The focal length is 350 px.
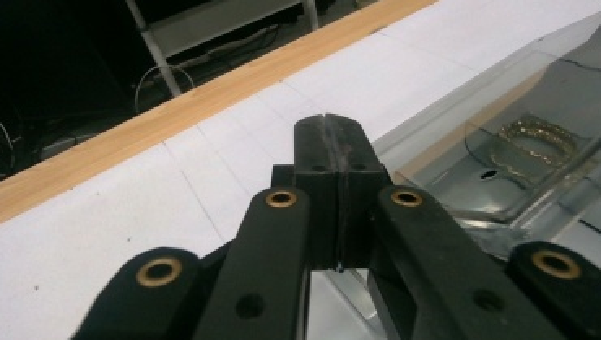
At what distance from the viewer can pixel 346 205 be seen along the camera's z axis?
8.9 cm

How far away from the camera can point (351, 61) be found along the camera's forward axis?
339 mm

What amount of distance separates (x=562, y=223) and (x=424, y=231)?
0.522 ft

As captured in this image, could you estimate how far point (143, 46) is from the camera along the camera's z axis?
143.3 cm

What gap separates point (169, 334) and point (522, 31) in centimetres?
37.6

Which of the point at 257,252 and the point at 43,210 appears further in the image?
the point at 43,210

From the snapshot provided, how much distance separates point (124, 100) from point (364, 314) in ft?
5.134

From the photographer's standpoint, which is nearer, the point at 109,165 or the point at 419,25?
the point at 109,165

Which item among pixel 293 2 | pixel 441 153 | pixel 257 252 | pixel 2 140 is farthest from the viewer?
pixel 293 2

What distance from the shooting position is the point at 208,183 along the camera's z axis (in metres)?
0.257

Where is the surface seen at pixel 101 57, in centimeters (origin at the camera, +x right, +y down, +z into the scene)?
(-75.8, -42.7, 134.7)

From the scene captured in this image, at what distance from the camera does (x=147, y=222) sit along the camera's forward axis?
24.2cm

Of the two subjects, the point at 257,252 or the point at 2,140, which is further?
the point at 2,140

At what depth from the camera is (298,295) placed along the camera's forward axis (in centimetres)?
5.5

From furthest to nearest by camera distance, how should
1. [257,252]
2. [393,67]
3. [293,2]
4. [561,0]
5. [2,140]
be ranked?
[293,2], [2,140], [561,0], [393,67], [257,252]

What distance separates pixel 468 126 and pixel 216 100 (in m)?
0.247

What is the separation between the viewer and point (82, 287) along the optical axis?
214mm

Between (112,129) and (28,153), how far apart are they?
4.907 feet

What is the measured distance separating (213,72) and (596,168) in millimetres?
1808

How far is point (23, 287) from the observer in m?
0.223

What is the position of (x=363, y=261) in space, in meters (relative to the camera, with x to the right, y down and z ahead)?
(0.016, 0.024, 0.092)

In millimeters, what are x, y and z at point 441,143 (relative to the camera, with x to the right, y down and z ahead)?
(95, -18, 236)

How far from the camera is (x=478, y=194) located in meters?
0.203
